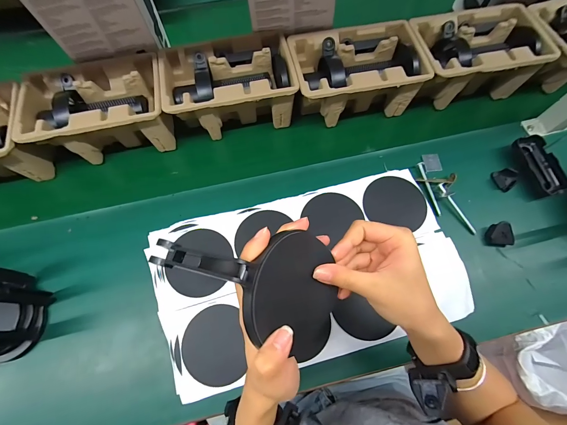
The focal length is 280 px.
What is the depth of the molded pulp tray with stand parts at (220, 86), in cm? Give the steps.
Opposite edges: (160, 86), (298, 86)
Physical size ≈ 25.6 cm
Apparent size = 298 - 160 = 138 px
Distance from the camera = focal length × physical size / apparent size = 280 × 25.6 / 138 = 51.9 cm
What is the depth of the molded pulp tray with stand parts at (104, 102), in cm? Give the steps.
Opposite edges: (11, 134), (161, 106)
Physical size ≈ 27.1 cm
Apparent size = √((161 - 11)² + (134 - 106)²) = 153 px
Distance from the camera = focal length × physical size / apparent size = 280 × 27.1 / 153 = 49.6 cm
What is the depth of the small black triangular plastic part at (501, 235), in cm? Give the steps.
Opposite edges: (483, 238), (514, 238)
Physical size ≈ 5.0 cm
Apparent size = 514 - 483 = 31 px
Distance from the camera = focal length × physical size / apparent size = 280 × 5.0 / 31 = 45.2 cm
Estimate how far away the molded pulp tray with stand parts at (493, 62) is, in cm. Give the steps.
Opposite edges: (431, 64), (556, 46)
Physical size ≈ 24.0 cm
Apparent size = √((556 - 431)² + (64 - 46)²) = 126 px
Distance from the camera = focal length × physical size / apparent size = 280 × 24.0 / 126 = 53.3 cm
